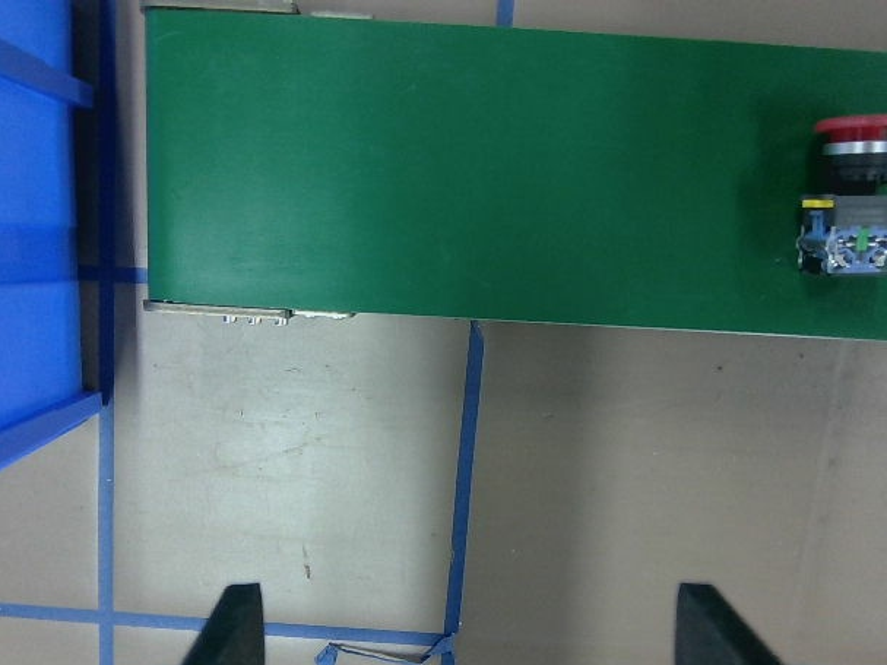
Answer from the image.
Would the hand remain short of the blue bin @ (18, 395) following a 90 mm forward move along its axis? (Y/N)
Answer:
Y
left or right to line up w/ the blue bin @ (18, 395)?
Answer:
Left
